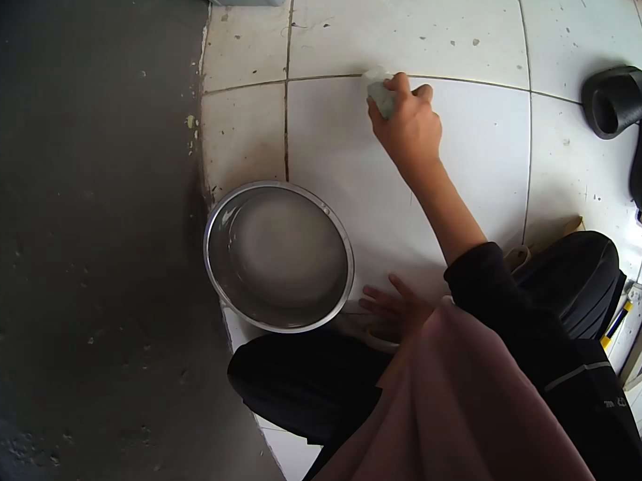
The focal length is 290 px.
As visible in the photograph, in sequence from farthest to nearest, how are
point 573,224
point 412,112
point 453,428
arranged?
point 573,224, point 412,112, point 453,428

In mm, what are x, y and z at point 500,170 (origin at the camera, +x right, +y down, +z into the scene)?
(280, -111, 381)

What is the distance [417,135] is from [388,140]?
0.038m

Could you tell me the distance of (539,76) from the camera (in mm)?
316

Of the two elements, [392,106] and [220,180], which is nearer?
[392,106]

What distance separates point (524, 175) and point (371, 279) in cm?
31.5

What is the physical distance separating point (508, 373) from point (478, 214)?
1.044 feet

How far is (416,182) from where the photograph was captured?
30.5 centimetres

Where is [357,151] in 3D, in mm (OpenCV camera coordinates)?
(54, -137, 428)

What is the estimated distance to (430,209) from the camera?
30.0 cm

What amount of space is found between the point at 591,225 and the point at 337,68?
1.757ft

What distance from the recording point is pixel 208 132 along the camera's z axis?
0.450m

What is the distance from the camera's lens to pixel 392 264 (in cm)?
46.1

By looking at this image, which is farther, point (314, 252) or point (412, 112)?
point (314, 252)

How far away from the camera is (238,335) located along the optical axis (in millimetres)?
562

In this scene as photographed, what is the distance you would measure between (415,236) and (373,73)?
0.258 m

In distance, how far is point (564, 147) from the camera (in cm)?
34.1

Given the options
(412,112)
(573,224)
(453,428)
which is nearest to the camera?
(453,428)

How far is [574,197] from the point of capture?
0.360 meters

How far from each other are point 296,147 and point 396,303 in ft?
0.995

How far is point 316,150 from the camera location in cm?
43.5

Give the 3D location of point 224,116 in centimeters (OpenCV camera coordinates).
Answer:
(-16.9, -20.5, 43.6)
